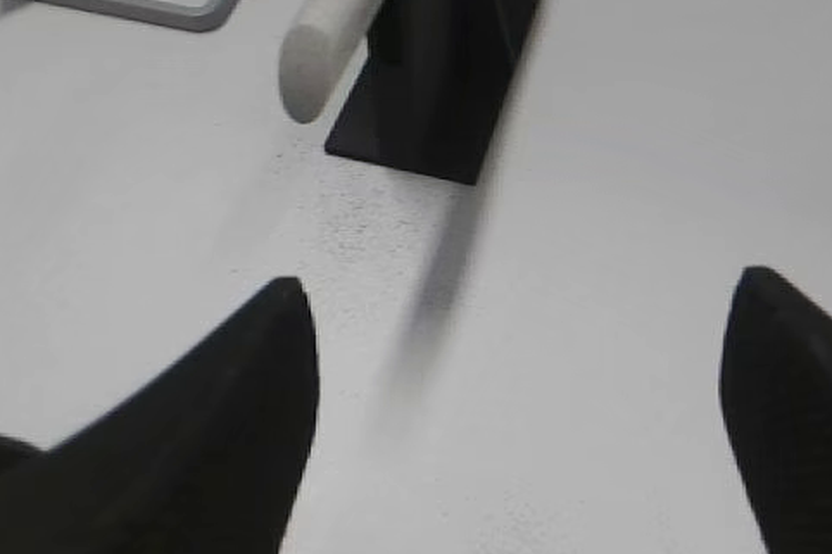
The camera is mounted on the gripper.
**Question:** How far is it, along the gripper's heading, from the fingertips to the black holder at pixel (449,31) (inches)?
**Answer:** 11.6

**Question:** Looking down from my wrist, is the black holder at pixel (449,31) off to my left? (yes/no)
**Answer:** Yes

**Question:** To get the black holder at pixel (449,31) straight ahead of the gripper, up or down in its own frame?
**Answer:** down

